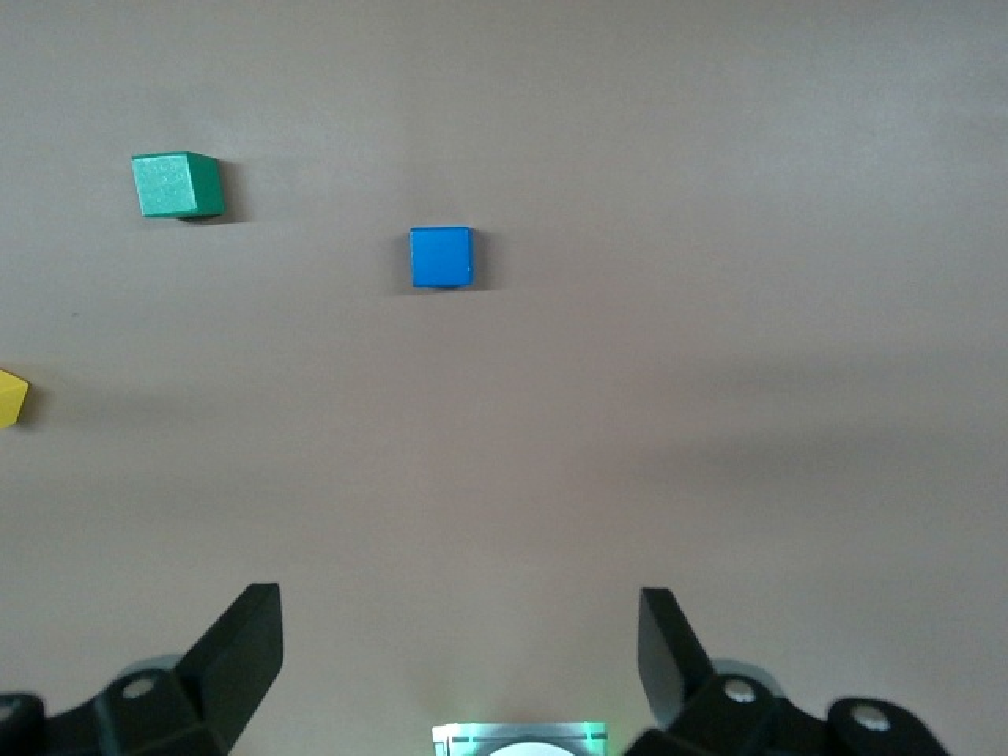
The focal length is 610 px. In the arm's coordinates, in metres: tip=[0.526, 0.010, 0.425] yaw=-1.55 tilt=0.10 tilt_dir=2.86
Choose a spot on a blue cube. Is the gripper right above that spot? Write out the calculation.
Blue cube: pixel (443, 248)
Spot straight below the gripper: (504, 352)
Error right in the picture ≈ -0.048 m
Error up in the picture ≈ 0.097 m
Picture right, in the arm's axes = (cos(yaw), sin(yaw)) = (cos(-1.55), sin(-1.55)) = (0.021, -1.000)
Picture up, in the arm's axes = (-sin(yaw), cos(yaw)) = (1.000, 0.021)
Move = error right · picture right + error up · picture up = -0.048 · (0.021, -1.000) + 0.097 · (1.000, 0.021) = (0.096, 0.050) m
New position = tip + move = (0.526, 0.010) + (0.096, 0.050) = (0.622, 0.060) m
Distance to move = √(0.096² + 0.050²) = 0.108 m
Lined up (within 0.02 m)? 0.108 ≥ 0.02, so no
